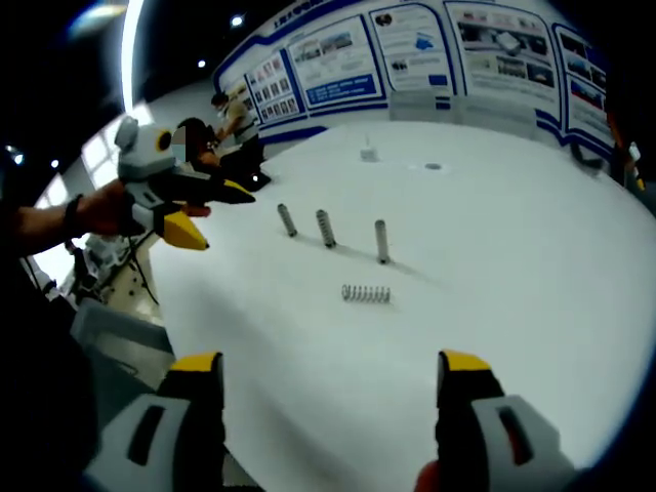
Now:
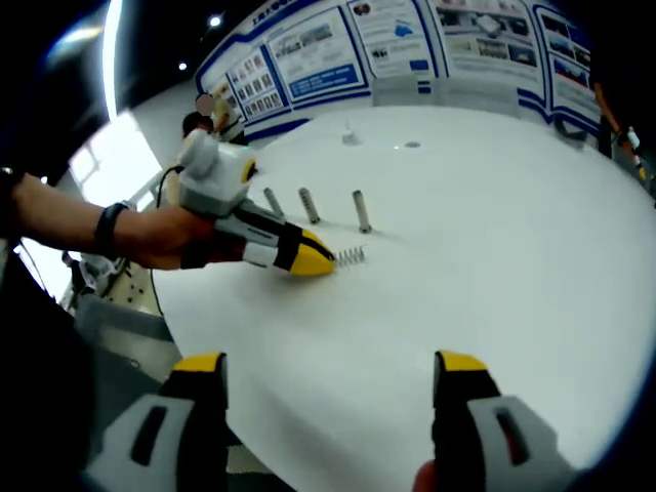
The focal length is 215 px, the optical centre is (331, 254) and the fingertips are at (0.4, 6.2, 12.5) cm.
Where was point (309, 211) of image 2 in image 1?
[325, 234]
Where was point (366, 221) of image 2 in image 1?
[385, 252]
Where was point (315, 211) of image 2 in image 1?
[331, 235]
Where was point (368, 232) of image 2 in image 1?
[386, 263]
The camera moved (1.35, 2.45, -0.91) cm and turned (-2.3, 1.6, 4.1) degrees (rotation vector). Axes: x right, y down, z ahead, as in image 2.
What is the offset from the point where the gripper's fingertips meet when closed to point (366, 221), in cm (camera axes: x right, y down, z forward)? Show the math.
Same point in image 1: (385, 252)
Lens distortion: small
Without the rotation = (385, 252) rotated by (2.3, -1.6, -4.1) degrees = (378, 240)
Disparity in y = 240 - 221 = 19 px
Pixels from centre = 240 - 254 = -14 px
Depth = (focal length × move down - pixels from centre × move ahead) / disparity = (215 × 2.45 - (-14) × (-0.91)) / 19 = (526.75 - 12.74) / 19 = 514.01 / 19 = 27.1 cm
Right of the camera = (x - centre x) × depth / focal length = (366 - 331) × 27.1 / 215 = 4.4 cm
Down from the camera = (y - centre y) × depth / focal length = (221 - 254) × 27.1 / 215 = -4.2 cm
From the fingertips = (right, down, depth) - fingertips = (4.4, -4.2, 27.1) - (0.4, 6.2, 12.5) = (4.0, -10.4, 14.6) cm
Between the fingers? no
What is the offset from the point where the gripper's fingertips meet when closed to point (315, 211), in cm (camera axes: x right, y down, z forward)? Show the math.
Same point in image 1: (331, 235)
Lens distortion: too large to triangulate
Estimated depth ≈ 30.6 cm
Right of the camera = (x - centre x) × depth / focal length = (315 - 331) × 30.6 / 215 = -2.3 cm
Down from the camera = (y - centre y) × depth / focal length = (211 - 254) × 30.6 / 215 = -6.1 cm
From the fingertips = (right, down, depth) - fingertips = (-2.3, -6.1, 30.6) - (0.4, 6.2, 12.5) = (-2.7, -12.3, 18.1) cm
Between the fingers? no
